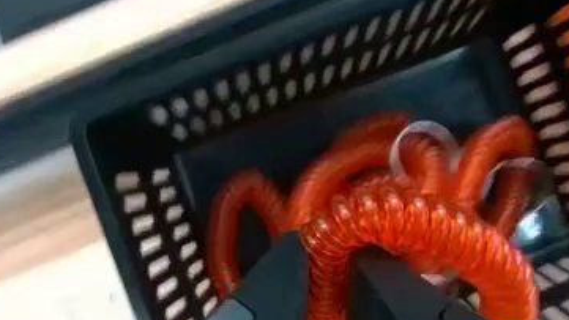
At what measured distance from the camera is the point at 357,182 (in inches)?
6.54

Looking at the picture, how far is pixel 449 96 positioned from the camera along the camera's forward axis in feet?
0.613

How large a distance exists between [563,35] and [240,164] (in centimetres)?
11.4

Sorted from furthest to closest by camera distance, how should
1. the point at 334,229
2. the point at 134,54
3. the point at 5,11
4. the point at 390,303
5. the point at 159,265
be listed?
the point at 5,11 → the point at 134,54 → the point at 159,265 → the point at 334,229 → the point at 390,303

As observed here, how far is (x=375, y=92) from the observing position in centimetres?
18.7

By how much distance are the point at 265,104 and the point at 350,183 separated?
40 millimetres

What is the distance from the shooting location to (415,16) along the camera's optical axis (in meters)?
0.153

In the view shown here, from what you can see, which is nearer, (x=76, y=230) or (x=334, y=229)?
(x=334, y=229)

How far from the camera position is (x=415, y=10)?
0.149m

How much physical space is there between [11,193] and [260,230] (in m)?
0.095

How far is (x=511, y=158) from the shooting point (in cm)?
17.8

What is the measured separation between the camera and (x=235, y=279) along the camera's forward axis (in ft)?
0.589

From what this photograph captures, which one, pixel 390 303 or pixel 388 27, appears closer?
pixel 390 303

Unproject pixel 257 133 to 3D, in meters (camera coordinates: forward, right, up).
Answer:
(0.187, -0.010, 0.010)

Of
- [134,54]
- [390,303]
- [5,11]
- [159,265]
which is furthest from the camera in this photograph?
[5,11]

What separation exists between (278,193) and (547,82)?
0.098 metres

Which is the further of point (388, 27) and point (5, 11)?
point (5, 11)

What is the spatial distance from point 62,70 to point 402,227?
152 millimetres

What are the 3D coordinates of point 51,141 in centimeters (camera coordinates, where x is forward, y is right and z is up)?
(17.4, -8.0, 0.6)

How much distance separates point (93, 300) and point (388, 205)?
13.8 cm

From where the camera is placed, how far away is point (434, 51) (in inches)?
7.22

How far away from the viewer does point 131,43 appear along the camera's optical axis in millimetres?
192

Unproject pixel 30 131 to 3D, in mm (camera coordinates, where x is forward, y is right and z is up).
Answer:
(173, -86, 10)
